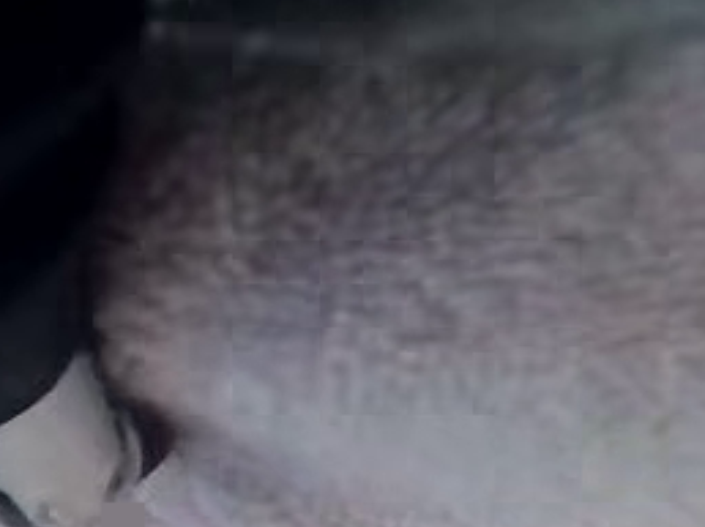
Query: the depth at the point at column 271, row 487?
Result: ~10.3 cm
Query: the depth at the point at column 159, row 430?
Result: ~9.6 cm
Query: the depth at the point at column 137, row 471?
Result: ~9.6 cm
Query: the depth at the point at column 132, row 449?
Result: ~9.1 cm
